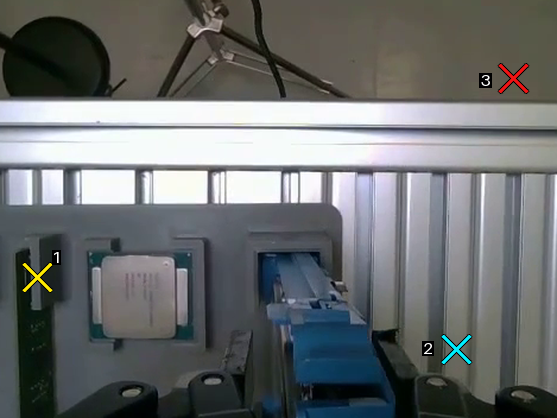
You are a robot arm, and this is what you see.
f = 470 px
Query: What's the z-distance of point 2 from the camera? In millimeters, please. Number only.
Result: 255
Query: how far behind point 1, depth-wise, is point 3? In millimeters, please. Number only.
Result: 842
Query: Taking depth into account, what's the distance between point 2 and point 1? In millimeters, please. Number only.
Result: 219
